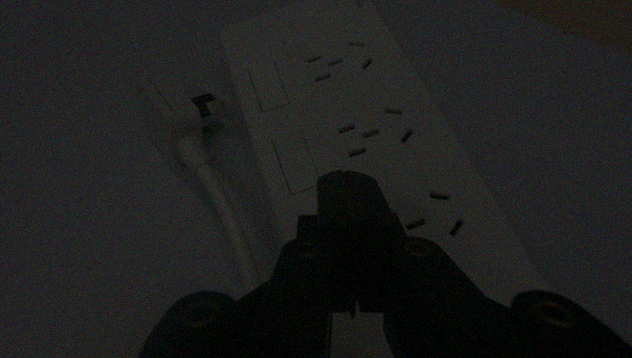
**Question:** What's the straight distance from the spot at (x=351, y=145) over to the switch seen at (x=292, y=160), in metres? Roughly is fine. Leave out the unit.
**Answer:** 0.03

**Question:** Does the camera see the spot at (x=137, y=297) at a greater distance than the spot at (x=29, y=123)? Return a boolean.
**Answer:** false

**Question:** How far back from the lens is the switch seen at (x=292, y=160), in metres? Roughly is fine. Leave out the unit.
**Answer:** 0.14

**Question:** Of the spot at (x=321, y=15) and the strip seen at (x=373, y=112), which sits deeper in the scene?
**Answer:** spot at (x=321, y=15)

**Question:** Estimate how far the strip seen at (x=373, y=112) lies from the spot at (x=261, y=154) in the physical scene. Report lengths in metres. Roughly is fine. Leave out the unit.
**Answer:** 0.05

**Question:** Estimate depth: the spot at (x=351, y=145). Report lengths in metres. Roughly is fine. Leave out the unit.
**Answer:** 0.14

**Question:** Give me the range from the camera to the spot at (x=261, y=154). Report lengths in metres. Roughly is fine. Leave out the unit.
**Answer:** 0.15

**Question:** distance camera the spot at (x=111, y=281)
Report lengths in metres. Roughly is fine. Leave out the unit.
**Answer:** 0.15

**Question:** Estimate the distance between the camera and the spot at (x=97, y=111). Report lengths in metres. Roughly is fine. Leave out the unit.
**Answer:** 0.19

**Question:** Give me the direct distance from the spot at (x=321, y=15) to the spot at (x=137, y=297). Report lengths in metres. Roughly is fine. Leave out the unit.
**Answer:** 0.17

